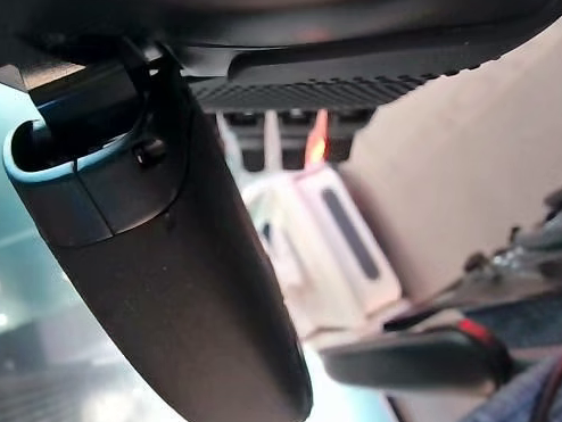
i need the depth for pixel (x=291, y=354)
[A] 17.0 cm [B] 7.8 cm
[B]

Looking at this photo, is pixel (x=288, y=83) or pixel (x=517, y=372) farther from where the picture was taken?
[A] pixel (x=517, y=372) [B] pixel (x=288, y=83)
[A]

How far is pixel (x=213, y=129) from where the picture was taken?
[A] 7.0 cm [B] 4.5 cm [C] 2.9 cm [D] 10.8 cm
[A]

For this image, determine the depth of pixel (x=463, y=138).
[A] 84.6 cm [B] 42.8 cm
[A]

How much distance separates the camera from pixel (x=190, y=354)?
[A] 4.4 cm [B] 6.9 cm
[B]

